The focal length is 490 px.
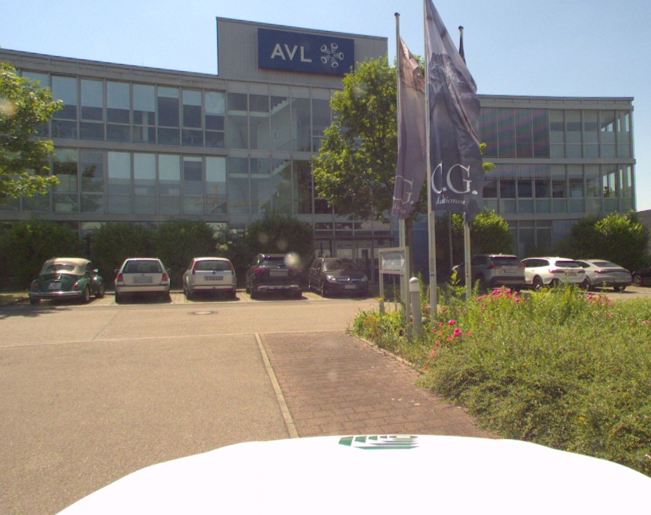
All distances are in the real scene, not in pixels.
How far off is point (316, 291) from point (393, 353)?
13.9 m

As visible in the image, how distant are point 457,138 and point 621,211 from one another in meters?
28.4

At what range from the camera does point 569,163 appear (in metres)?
30.4

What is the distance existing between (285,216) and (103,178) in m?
9.47

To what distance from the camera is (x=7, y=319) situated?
42.1 ft

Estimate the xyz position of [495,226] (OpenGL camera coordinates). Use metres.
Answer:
(9.25, 1.64, -25.60)

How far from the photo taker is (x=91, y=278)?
17.5 metres

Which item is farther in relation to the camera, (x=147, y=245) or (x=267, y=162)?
(x=267, y=162)

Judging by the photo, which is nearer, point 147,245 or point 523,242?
point 147,245

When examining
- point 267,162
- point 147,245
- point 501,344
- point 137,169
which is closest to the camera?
point 501,344

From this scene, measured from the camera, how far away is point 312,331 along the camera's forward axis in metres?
10.5

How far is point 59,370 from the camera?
7.04 meters

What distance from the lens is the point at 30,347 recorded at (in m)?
8.95

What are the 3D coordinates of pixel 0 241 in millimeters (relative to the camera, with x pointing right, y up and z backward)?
(-13129, 657, -21124)

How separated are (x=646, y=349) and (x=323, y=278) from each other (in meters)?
15.5

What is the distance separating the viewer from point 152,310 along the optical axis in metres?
14.8

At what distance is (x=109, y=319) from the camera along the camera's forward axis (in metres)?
12.8

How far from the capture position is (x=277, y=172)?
28374 mm

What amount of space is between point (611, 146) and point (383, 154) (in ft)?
64.3

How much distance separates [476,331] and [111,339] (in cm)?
721

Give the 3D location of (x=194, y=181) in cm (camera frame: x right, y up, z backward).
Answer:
(-844, 494, -3263)

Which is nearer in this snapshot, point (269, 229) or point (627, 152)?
point (269, 229)

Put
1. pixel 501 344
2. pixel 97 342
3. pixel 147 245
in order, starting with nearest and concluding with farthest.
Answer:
pixel 501 344, pixel 97 342, pixel 147 245
